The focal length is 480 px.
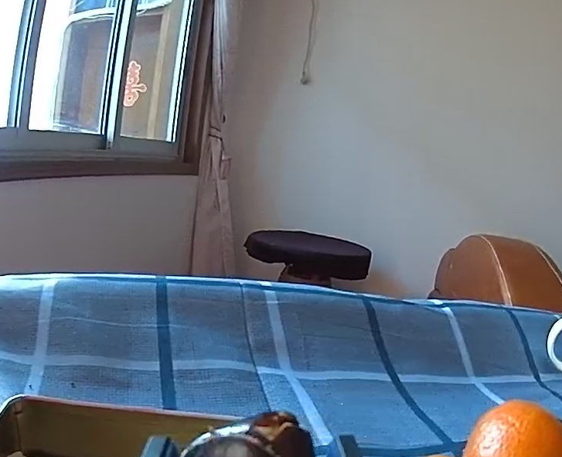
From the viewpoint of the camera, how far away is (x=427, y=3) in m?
2.372

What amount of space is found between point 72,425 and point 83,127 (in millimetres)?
1667

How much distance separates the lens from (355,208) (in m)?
2.576

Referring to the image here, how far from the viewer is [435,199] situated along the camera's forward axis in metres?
2.464

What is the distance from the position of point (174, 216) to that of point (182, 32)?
0.944 meters

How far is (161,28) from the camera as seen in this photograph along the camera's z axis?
6.997 ft

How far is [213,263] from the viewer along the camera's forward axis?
248.5cm

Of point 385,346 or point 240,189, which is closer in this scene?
point 385,346

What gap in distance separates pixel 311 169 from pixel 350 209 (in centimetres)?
30.5

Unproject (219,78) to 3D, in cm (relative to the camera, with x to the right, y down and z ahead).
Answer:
(-29.8, -78.0, 234.0)

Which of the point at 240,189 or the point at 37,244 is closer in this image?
the point at 37,244

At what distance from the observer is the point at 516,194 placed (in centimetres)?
235.0

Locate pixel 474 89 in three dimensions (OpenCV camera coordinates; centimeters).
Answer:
(103.9, -79.6, 235.9)

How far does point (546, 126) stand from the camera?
227.0cm

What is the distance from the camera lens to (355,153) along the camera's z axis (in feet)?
8.362

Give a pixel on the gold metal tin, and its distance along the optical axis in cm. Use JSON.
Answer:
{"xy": [64, 419], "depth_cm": 22.3}

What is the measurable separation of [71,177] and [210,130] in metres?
1.058

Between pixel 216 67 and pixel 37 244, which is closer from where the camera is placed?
pixel 37 244
